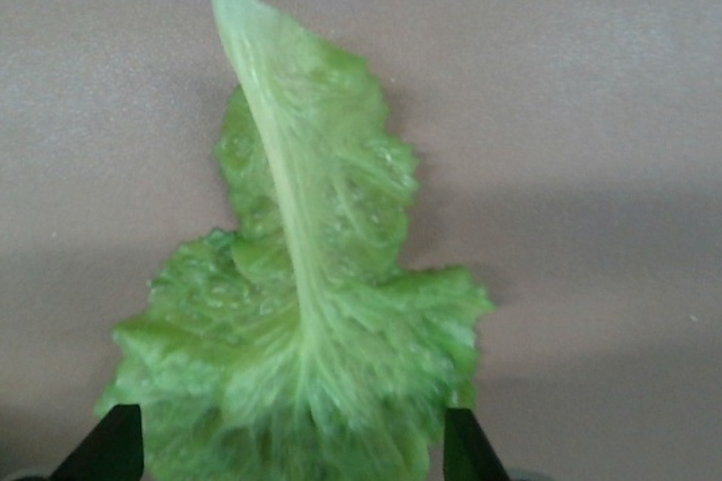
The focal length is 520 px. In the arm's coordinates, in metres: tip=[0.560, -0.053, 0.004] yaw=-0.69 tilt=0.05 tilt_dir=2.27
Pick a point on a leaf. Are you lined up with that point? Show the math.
Leaf: pixel (302, 349)
Spot straight below the gripper: (297, 419)
Gap right in the image: about 0.003 m
Gap up in the image: about 0.027 m
Image right, in the arm's axes = (cos(yaw), sin(yaw)) = (cos(-0.69), sin(-0.69)) = (0.771, -0.637)
Image up, in the arm's axes = (-sin(yaw), cos(yaw)) = (0.637, 0.771)
Move = gap right * image right + gap up * image up = 0.003 * (0.771, -0.637) + 0.027 * (0.637, 0.771) = (0.020, 0.019) m
New position = tip + move = (0.560, -0.053) + (0.020, 0.019) = (0.580, -0.034) m
Distance to move = sqrt(0.020^2 + 0.019^2) = 0.028 m
Lined up (within 0.02 m)? 0.028 >= 0.02, so no
